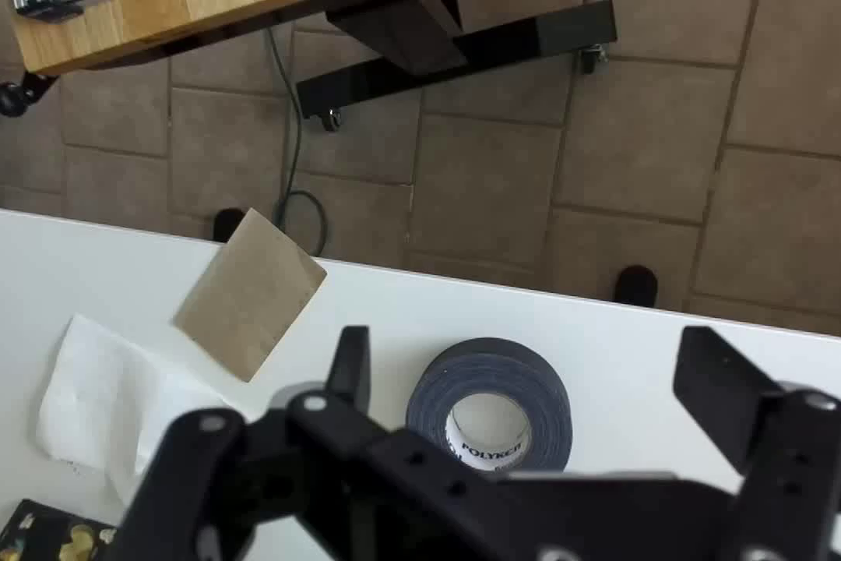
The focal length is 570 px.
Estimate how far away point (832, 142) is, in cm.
117.2
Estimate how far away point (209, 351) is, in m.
0.620
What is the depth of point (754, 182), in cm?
121.6
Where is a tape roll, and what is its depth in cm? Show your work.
Location: (546, 414)
Opposite edges: (407, 405), (569, 405)
Size in pixels = 569 − 407 = 162 px
Physical size ≈ 14.8 cm
Depth = focal length × physical size / size in pixels = 570 × 14.8 / 162 = 52.1 cm
